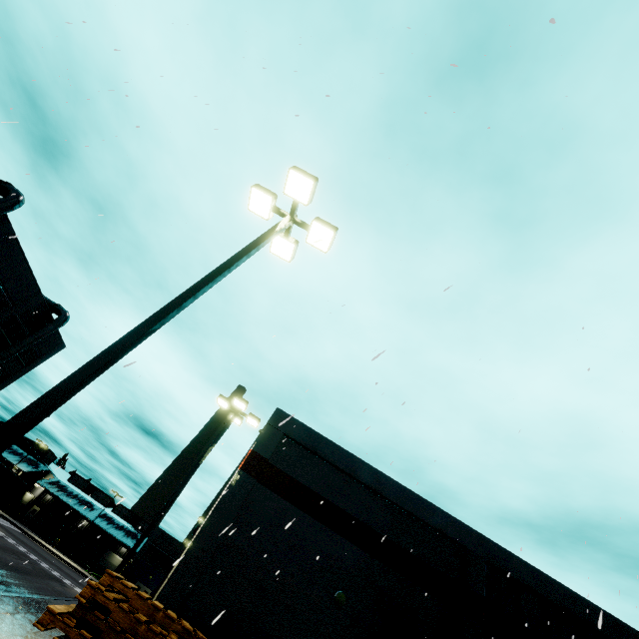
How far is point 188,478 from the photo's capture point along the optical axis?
531 inches

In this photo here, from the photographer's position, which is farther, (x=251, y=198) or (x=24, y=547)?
(x=24, y=547)

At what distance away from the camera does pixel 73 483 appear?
69.4 meters

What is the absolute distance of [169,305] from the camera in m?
5.21

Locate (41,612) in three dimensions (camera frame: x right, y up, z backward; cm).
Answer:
(-1306, -1376, -1501)

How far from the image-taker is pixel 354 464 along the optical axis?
51.9 ft

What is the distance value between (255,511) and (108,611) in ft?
26.9

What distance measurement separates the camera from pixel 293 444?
1579cm

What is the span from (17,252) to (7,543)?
26.2 meters

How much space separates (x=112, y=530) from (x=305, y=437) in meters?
67.9

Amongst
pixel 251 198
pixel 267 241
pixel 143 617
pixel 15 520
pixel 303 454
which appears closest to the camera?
pixel 143 617

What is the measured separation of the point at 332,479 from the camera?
15.3 meters

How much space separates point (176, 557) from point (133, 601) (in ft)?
232

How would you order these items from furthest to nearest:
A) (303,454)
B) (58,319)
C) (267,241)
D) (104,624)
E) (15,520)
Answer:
(15,520), (58,319), (303,454), (267,241), (104,624)

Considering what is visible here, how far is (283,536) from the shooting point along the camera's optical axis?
519 inches

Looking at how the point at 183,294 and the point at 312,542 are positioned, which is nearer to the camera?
the point at 183,294

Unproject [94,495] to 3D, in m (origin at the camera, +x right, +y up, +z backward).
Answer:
(-48.80, -38.20, -69.25)

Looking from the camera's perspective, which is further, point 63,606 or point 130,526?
point 130,526

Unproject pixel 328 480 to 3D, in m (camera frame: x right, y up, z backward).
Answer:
(0.45, -7.67, -15.20)

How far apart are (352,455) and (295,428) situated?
127 inches

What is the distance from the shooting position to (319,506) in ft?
47.1

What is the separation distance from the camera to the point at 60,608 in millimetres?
4938

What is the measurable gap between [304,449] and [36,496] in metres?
79.1
